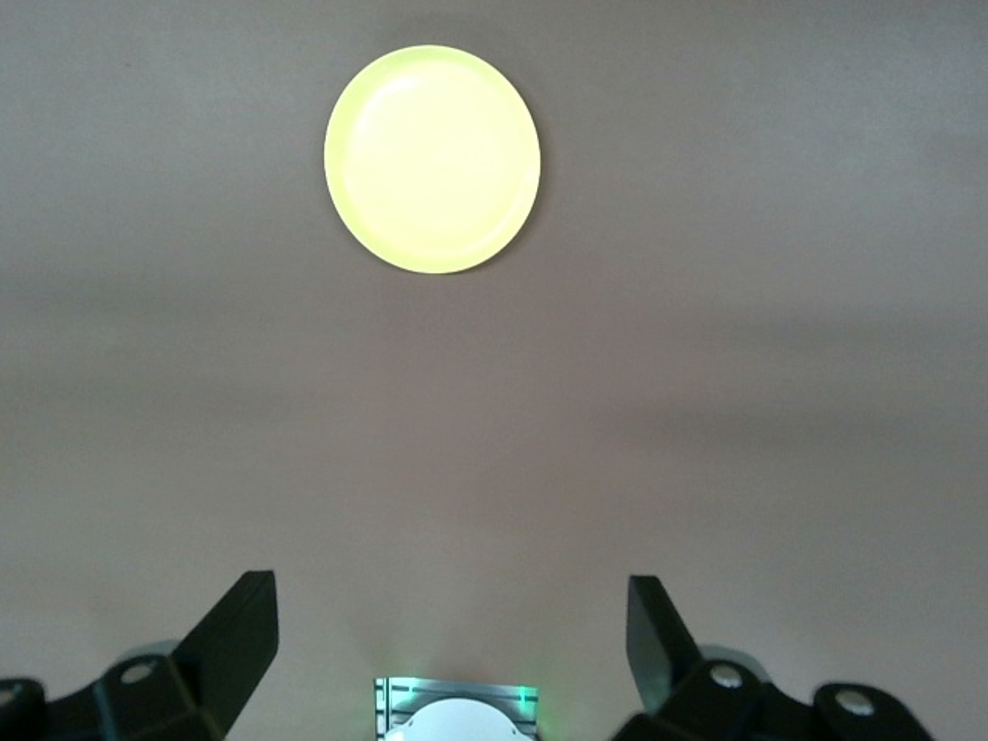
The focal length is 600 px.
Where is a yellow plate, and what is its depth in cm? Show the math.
Position in the image: (434, 161)
Edge pixels: (432, 47), (432, 272)
Span in pixels = 272 − 47 = 225 px
Real span ≈ 18.5 cm
Depth = focal length × real span / span in pixels = 600 × 18.5 / 225 = 49.3 cm
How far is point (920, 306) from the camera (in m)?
0.54
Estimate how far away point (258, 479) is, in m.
0.63
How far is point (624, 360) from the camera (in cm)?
57.3
